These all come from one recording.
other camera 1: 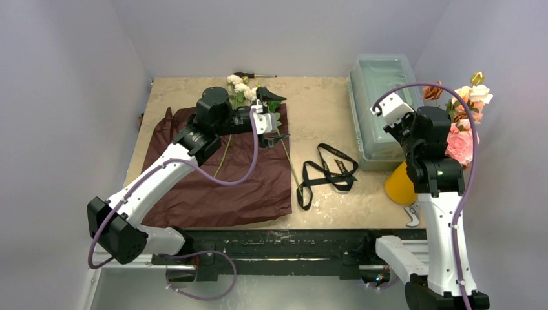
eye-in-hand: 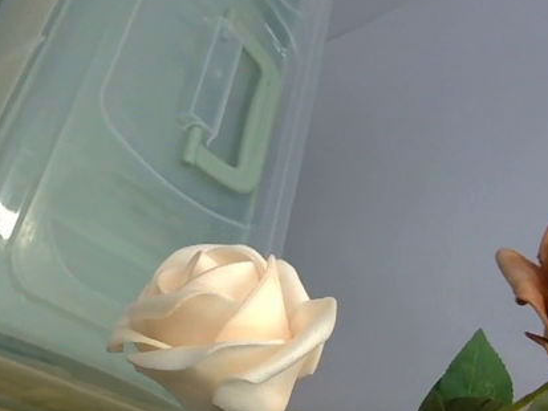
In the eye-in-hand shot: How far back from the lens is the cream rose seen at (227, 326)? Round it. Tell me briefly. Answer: Close to 11 cm.
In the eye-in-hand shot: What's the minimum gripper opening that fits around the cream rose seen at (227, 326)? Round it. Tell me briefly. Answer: Best guess: 4 cm.
